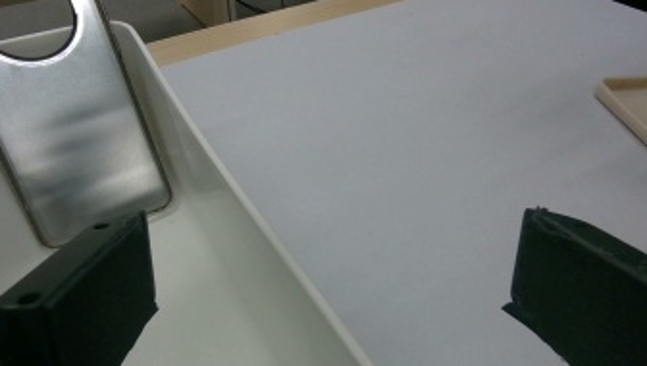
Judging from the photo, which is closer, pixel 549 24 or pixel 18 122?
pixel 18 122

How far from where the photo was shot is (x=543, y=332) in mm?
89

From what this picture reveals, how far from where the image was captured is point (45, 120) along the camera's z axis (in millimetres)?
225

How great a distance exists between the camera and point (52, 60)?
226mm

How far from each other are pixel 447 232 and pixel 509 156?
9.7cm

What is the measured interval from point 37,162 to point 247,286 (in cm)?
14.0

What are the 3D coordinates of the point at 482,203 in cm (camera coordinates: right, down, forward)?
(10.6, 1.4, 28.6)

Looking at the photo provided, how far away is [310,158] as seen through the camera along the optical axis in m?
0.310

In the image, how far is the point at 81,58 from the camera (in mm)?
233

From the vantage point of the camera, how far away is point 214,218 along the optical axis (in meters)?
0.205

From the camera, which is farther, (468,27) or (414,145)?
(468,27)

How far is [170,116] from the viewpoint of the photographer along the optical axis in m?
0.212

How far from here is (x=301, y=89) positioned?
375 mm

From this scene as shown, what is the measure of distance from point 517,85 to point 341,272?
26.7cm

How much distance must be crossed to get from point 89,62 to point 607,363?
0.264 metres

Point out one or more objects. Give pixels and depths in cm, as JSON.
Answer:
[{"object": "white tray", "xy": [278, 286], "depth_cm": 15.1}, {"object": "metal plate", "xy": [56, 112], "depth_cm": 22.8}, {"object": "sheet", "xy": [393, 131], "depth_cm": 33.7}]

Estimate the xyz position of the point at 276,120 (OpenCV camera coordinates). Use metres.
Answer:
(-0.039, -0.051, 0.341)

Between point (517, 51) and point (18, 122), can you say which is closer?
point (18, 122)
